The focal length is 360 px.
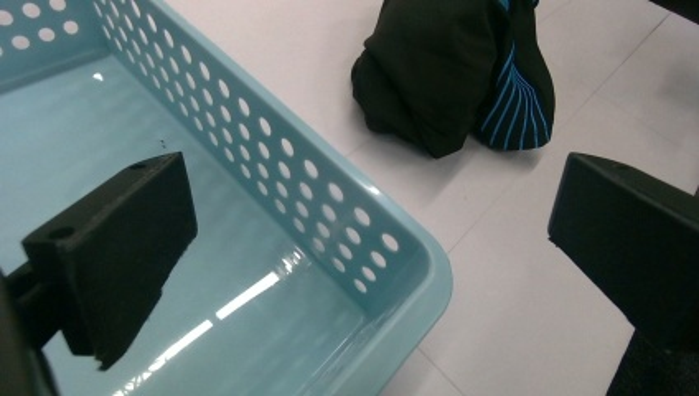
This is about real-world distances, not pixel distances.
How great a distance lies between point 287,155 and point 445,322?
0.125m

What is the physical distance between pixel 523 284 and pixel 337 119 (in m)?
0.166

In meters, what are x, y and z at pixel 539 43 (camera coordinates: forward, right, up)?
(0.369, 0.198, 0.160)

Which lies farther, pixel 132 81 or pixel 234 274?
pixel 132 81

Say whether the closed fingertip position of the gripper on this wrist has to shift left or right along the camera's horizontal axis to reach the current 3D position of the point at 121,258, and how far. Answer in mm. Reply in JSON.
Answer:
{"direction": "left", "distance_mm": 45}

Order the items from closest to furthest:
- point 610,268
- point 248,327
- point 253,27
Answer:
point 610,268 → point 248,327 → point 253,27

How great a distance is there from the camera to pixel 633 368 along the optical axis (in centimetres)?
19.8

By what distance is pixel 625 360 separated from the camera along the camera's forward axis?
201mm

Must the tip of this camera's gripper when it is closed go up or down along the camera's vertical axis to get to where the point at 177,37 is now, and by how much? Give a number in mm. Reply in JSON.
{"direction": "up", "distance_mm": 73}

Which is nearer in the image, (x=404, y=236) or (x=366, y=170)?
(x=404, y=236)

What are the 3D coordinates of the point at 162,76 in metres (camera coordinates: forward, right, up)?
(0.213, -0.112, 0.073)

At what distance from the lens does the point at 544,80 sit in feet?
0.856

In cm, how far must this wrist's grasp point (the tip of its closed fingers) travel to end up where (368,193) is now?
2.5

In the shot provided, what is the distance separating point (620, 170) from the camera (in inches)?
2.96

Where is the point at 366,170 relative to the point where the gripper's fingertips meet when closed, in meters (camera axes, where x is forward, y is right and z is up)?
(0.135, 0.007, 0.014)

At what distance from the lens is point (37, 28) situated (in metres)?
0.224

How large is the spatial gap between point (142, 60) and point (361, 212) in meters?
0.181

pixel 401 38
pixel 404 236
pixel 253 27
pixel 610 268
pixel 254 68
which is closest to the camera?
pixel 610 268

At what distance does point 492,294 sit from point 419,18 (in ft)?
0.574

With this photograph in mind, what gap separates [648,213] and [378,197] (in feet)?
0.263

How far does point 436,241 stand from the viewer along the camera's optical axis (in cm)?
12.6

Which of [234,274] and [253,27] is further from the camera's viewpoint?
[253,27]

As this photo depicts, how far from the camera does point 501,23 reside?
8.65 inches

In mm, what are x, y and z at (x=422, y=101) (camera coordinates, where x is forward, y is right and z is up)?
(219, 45, 59)

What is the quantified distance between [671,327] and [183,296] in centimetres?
18.4

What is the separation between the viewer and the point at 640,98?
34.8cm

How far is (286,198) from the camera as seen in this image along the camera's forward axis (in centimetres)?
18.2
